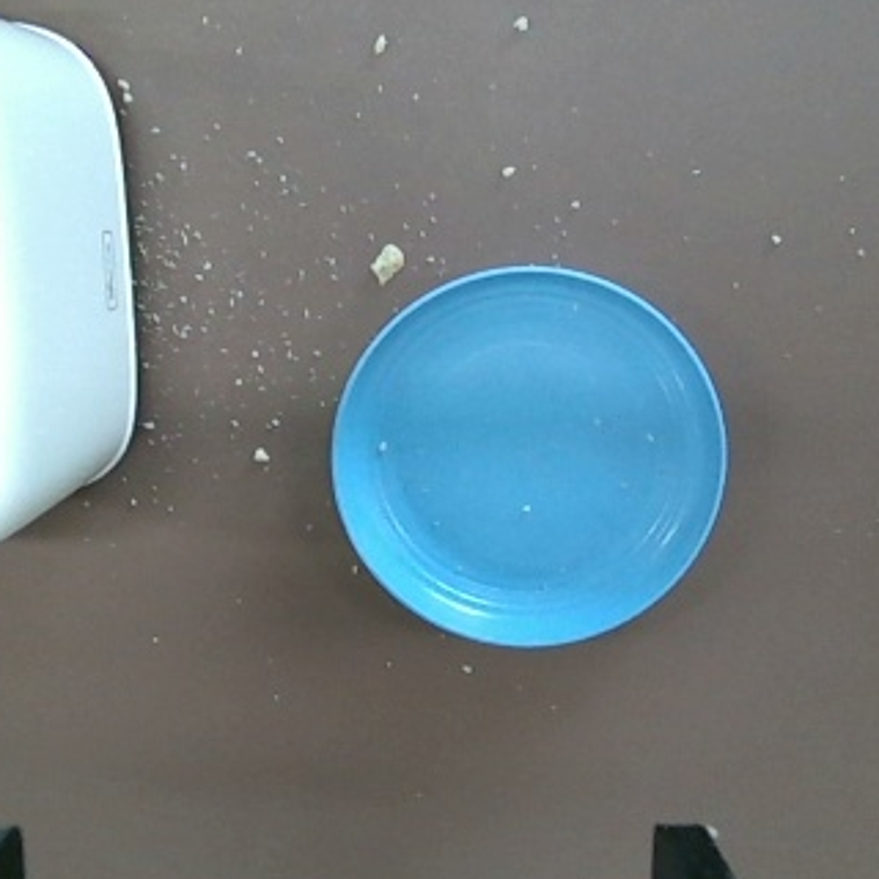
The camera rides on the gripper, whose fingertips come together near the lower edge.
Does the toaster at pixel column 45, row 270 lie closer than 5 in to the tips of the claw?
No
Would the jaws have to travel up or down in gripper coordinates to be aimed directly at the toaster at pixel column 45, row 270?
Up
